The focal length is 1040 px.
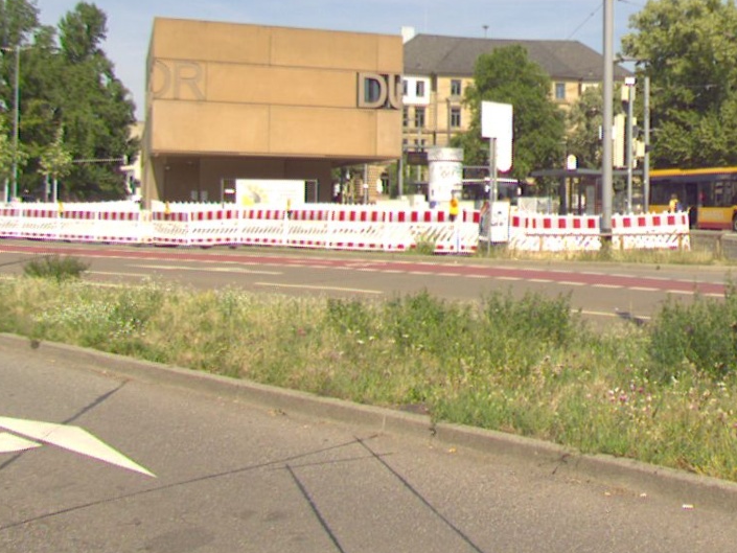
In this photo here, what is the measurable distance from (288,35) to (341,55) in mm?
2063

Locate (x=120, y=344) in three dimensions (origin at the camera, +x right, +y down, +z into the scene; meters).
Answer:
(-1.94, 0.51, 9.00)

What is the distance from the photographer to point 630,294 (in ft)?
52.4

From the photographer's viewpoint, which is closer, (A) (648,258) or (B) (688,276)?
(B) (688,276)

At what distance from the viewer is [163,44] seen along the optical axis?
38.7 metres

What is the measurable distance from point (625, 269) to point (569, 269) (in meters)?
1.18

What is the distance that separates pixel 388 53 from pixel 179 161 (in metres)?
9.19

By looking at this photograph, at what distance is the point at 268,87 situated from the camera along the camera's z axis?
130 feet

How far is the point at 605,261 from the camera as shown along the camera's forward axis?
23128 mm

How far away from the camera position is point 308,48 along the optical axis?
130ft

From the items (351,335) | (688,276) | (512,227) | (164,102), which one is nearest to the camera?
(351,335)

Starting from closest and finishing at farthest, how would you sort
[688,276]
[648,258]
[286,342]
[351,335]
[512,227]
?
[286,342], [351,335], [688,276], [648,258], [512,227]

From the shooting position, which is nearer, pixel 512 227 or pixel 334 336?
pixel 334 336

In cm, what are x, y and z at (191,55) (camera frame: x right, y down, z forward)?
(-626, -779, 3886)

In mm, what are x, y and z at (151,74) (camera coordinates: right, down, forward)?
(-7820, -7217, 39711)

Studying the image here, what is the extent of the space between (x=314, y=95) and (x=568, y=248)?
50.6 ft

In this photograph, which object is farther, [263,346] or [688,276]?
[688,276]

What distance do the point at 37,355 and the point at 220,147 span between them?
30.3 m

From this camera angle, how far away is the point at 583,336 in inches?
362

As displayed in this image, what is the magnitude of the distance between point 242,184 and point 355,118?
15.8ft

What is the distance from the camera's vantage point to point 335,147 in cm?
4017

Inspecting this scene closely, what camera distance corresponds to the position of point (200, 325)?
11.2m

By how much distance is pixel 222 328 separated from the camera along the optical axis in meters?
11.5
